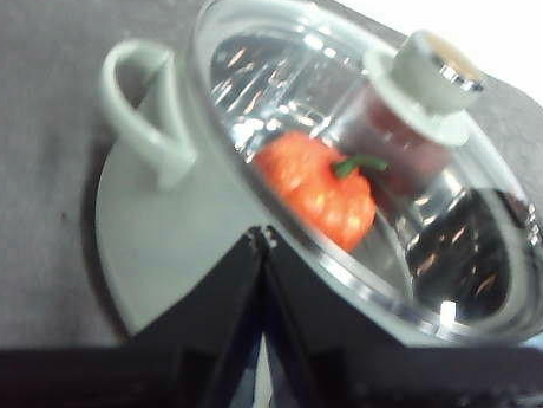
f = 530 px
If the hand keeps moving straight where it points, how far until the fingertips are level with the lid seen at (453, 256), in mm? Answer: 190
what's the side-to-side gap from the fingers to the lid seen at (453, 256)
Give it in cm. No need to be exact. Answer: right by 13
